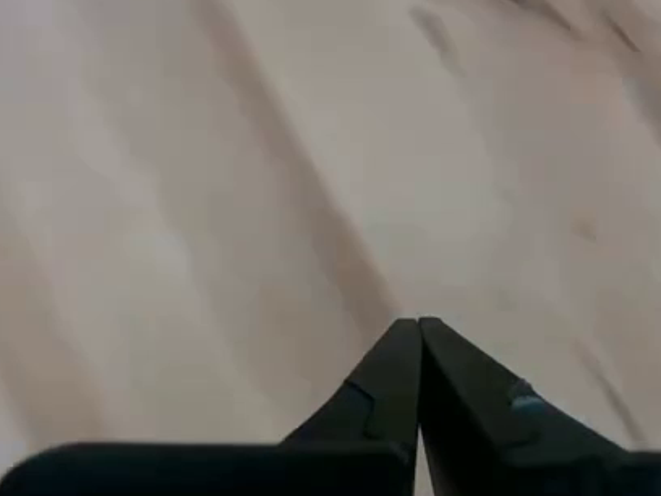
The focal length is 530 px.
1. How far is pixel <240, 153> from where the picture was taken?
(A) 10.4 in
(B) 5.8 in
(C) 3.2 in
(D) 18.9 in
B
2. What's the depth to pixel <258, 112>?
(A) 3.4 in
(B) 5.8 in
B
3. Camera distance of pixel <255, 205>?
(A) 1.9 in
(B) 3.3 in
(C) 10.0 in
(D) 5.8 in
D
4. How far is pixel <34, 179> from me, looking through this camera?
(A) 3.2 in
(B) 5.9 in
B
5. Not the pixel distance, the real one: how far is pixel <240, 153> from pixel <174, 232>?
1.1 in.
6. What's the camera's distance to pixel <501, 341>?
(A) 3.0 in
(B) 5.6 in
B
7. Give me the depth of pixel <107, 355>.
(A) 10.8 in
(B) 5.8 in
B
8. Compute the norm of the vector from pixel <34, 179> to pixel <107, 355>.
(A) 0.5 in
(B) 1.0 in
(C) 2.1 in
C
